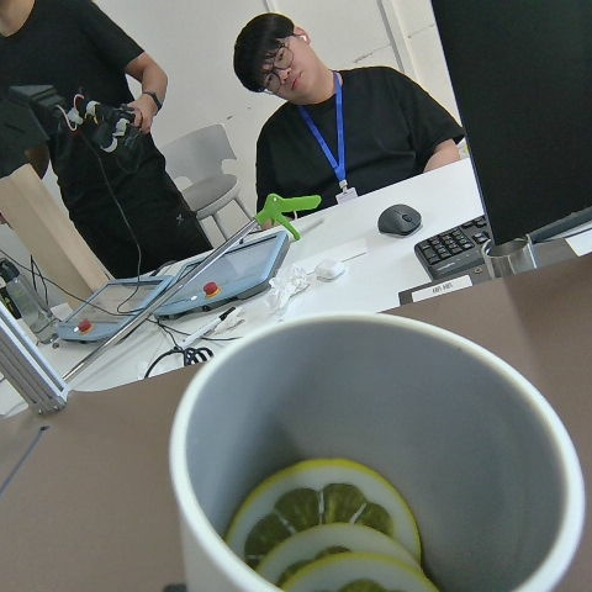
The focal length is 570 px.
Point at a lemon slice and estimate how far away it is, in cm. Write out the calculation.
Position in the image: (317, 492)
Edges: (235, 514), (409, 509)
Apparent size = √((409 − 235)² + (514 − 509)²) = 174 px
True size ≈ 5.3 cm
Depth = focal length × true size ÷ apparent size = 570 × 5.3 ÷ 174 = 17.4 cm
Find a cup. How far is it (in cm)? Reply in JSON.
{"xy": [389, 394], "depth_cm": 17.0}
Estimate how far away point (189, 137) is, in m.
2.301
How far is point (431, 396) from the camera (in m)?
0.162
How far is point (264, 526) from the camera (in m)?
0.164
